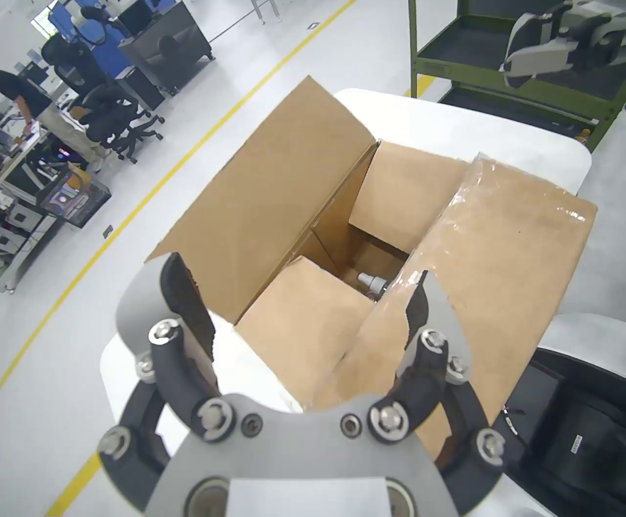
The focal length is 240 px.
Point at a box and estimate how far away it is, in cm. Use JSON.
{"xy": [273, 196], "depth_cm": 29.4}
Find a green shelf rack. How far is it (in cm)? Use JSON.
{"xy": [441, 48], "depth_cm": 81.7}
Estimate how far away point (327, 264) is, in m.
0.366
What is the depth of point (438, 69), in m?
0.791
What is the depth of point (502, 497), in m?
0.360
